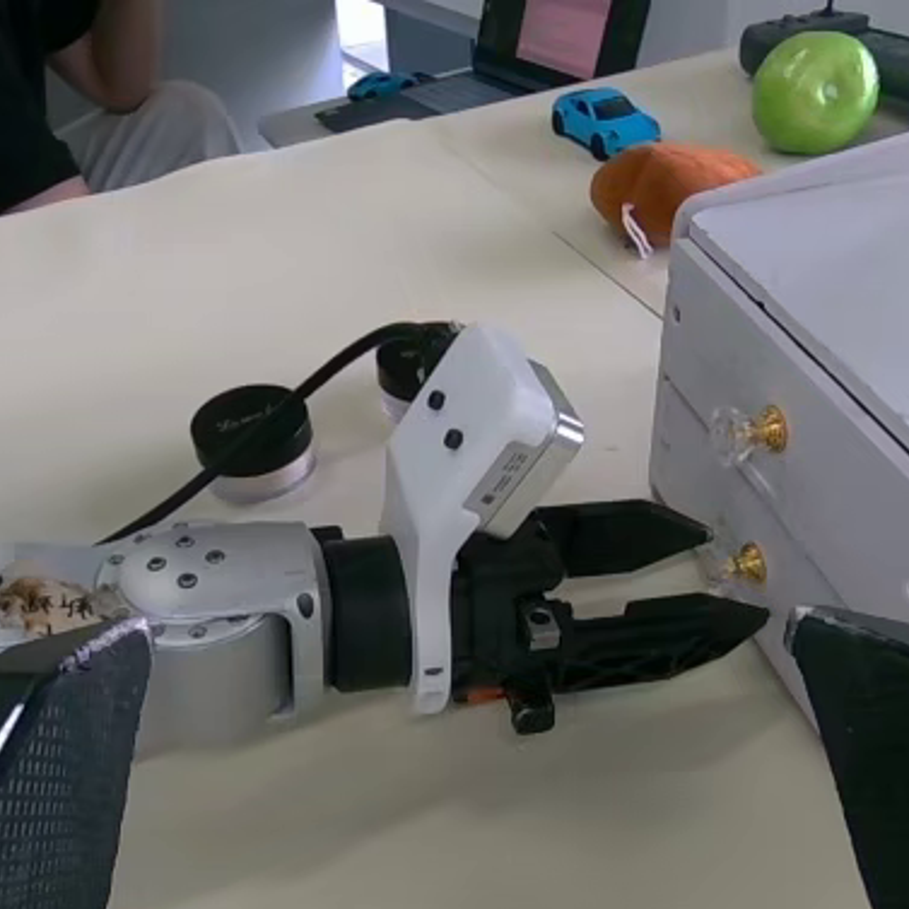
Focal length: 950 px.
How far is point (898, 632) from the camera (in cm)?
8.8
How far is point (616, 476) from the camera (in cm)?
39.4
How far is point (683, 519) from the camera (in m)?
0.311
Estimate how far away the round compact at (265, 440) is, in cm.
40.1
